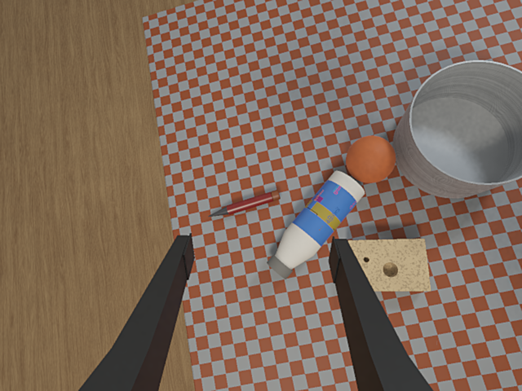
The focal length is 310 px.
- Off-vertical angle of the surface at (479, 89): 1°
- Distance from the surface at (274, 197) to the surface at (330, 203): 8 centimeters
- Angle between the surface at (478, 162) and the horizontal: 0°
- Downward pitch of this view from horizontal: 75°
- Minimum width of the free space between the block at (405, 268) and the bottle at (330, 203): 2 centimeters
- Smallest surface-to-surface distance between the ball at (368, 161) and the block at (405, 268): 7 centimeters
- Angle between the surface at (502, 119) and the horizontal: 87°
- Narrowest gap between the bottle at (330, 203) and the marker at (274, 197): 4 centimeters
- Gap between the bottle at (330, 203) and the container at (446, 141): 6 centimeters
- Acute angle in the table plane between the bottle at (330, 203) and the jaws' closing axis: 50°
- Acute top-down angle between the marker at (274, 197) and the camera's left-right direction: 16°
